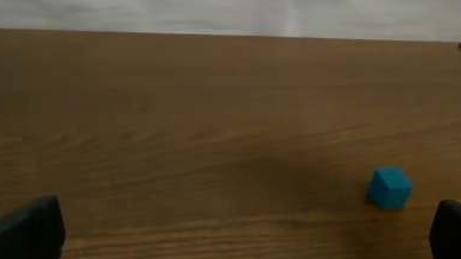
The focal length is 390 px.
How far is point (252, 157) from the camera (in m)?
0.391
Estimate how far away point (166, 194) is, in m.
0.334
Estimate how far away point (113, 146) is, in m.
0.378
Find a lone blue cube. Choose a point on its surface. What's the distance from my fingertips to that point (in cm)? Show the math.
Where the fingertips would meet: pixel (243, 224), depth: about 9.6 cm
Lone blue cube: pixel (390, 188), depth: about 34.1 cm
Ahead = object depth - fingertip depth = 34.1 - 9.6 = 24.5 cm
Right of the fingertips: about 13.1 cm
Down from the fingertips: about 5.9 cm
Total distance = sqrt(ahead^2 + right^2 + down^2) = sqrt(24.5^2 + 13.1^2 + 5.9^2) = 28.4 cm
